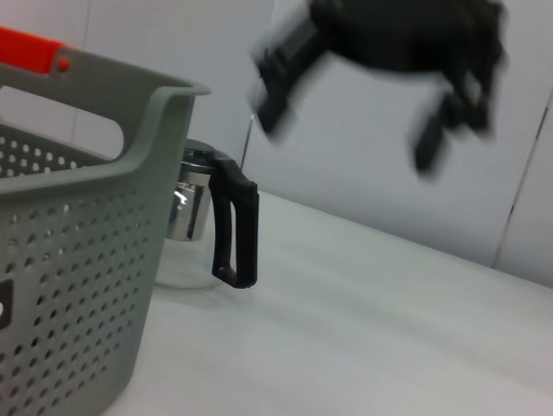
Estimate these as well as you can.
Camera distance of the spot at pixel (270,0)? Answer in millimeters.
930 mm.
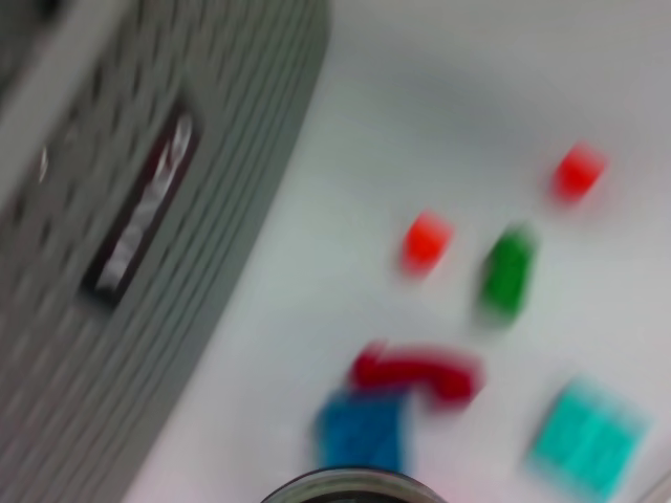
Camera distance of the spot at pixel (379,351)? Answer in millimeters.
267 mm.
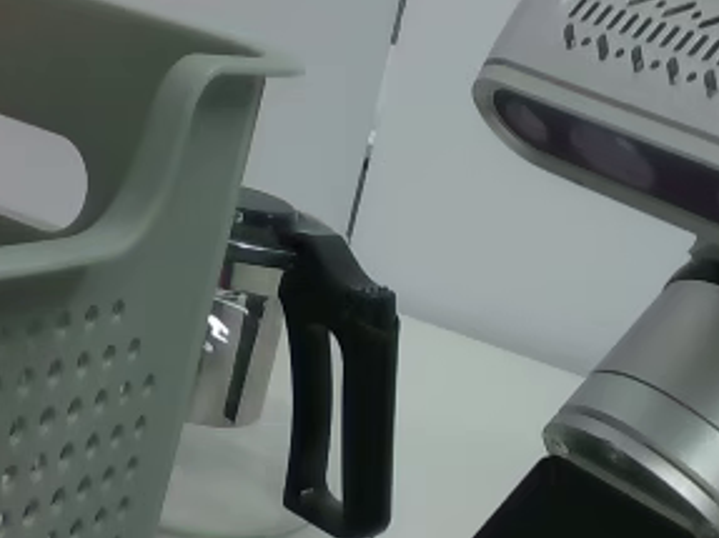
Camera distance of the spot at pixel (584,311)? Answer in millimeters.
939 mm.
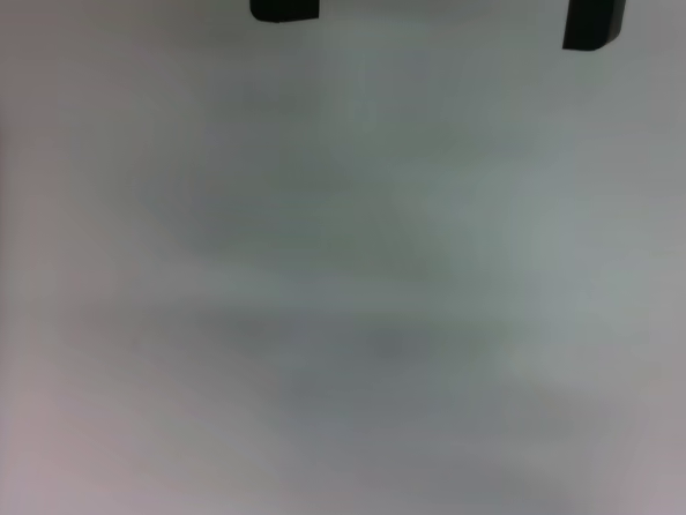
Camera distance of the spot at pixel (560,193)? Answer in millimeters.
210 mm.
